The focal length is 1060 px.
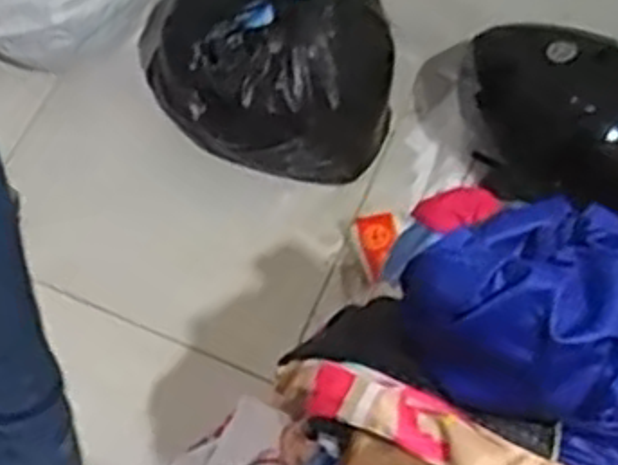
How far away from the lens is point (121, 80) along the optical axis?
66.46 inches

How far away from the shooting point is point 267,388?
1.41 metres

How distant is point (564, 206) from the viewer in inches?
37.21

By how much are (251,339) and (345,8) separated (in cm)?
51.0

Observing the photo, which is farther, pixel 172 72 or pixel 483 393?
pixel 172 72

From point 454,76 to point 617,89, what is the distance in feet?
1.02

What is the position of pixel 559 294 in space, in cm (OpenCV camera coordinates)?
(17.1, 4.3, 74.9)

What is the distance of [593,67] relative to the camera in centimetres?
148.1

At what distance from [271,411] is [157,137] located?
511 millimetres

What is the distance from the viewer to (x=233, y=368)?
56.22 inches

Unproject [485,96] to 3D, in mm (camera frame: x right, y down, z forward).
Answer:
(251, -194, 1568)

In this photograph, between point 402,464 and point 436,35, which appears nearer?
point 402,464

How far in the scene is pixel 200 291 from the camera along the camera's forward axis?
1518mm

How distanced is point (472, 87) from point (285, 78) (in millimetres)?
271

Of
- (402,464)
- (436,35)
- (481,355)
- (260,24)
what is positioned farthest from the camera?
(436,35)

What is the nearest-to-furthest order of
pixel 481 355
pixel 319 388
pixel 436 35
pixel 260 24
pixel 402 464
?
pixel 402 464 → pixel 481 355 → pixel 319 388 → pixel 260 24 → pixel 436 35

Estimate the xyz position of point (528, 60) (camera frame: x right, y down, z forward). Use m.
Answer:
(0.295, -0.232, 1.490)

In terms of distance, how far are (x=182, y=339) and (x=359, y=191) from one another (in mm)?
342

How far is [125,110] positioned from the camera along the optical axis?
166.0 centimetres

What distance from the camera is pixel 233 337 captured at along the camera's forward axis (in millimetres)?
1453

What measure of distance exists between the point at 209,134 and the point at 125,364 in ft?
1.24

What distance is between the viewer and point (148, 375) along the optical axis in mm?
1420

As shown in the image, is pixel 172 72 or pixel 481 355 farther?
pixel 172 72
